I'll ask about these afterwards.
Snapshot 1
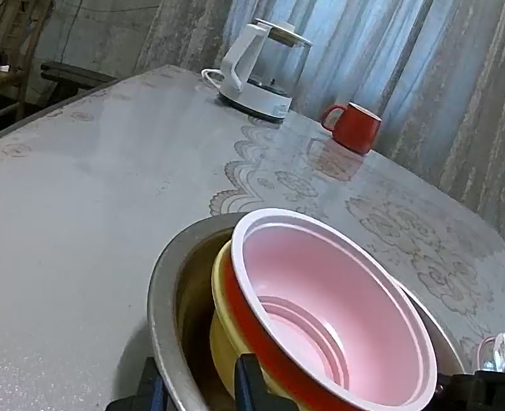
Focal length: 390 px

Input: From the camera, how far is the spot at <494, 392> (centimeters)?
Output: 12 centimeters
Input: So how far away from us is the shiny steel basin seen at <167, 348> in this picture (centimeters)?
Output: 11 centimeters
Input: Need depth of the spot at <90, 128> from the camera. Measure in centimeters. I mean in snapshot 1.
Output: 36 centimeters
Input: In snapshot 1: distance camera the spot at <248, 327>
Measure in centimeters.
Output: 12 centimeters
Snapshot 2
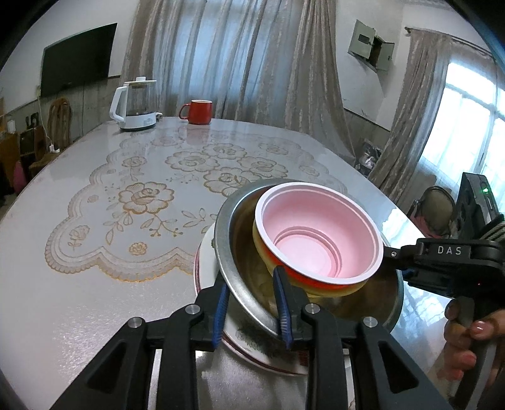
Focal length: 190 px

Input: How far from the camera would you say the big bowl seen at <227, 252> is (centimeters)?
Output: 12 centimeters
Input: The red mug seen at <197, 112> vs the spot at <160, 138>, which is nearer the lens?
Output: the spot at <160, 138>
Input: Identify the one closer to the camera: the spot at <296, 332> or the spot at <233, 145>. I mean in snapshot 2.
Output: the spot at <296, 332>
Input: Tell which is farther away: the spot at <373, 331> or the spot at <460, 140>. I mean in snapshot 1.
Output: the spot at <460, 140>
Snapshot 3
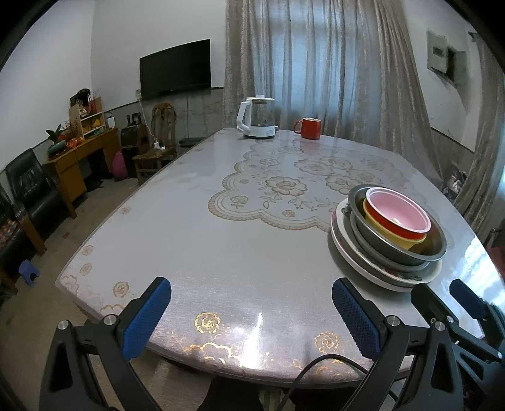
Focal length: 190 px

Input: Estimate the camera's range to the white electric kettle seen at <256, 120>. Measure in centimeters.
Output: 69 centimeters
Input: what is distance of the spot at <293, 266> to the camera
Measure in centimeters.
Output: 24 centimeters
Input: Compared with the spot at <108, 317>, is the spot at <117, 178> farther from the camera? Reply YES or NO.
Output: YES
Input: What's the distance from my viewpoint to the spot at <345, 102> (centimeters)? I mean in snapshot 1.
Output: 188 centimeters
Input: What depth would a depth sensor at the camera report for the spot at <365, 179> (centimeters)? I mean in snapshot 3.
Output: 47 centimeters
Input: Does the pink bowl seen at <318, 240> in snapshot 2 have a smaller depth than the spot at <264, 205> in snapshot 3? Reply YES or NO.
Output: YES
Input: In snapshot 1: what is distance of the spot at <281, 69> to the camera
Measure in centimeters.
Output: 182 centimeters
